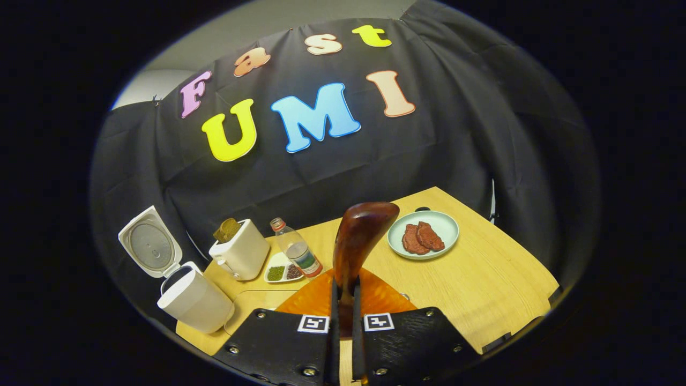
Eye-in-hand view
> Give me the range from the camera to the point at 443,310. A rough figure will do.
22 centimeters
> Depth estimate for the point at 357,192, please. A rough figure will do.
81 centimeters
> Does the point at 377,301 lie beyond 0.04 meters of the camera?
yes
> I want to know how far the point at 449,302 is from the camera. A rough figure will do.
23 centimeters
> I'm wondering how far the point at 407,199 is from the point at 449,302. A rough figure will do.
51 centimeters
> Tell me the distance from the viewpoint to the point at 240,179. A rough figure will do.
76 centimeters
